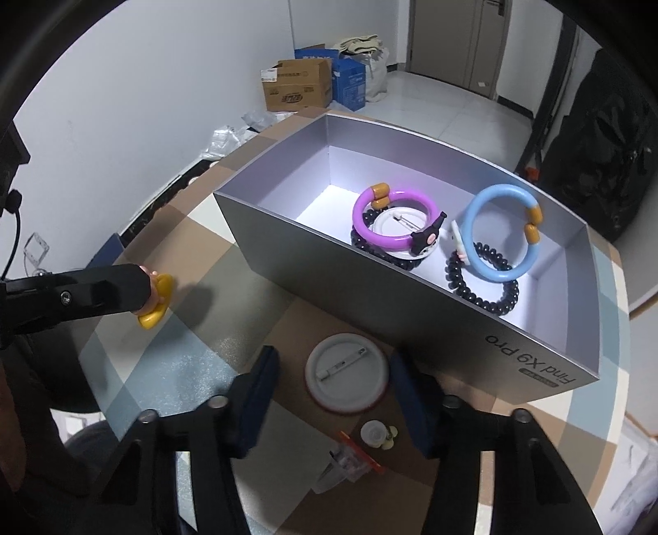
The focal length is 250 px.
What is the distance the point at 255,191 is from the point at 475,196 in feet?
0.388

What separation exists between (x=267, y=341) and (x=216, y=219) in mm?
108

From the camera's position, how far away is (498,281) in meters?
0.132

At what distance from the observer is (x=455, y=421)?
6.4cm

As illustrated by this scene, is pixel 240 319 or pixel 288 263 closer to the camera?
pixel 288 263

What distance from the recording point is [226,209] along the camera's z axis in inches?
4.03

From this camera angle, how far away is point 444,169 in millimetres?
127

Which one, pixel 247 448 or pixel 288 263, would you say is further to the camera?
pixel 288 263

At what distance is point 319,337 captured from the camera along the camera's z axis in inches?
5.10

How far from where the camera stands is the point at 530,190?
102 mm

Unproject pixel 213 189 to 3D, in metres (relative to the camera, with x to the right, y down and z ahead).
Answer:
(-0.108, -0.085, 0.193)

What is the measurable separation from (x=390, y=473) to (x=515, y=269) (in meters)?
0.134

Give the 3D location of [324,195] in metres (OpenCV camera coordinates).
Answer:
(-0.009, -0.067, 0.180)

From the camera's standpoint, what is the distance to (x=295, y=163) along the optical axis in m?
0.139

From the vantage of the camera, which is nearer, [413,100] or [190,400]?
[190,400]

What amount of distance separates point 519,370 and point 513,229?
92 mm

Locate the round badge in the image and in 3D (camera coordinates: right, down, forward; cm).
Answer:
[349,372], at (0.7, 4.2, 11.9)

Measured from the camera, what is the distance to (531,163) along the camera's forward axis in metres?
0.843
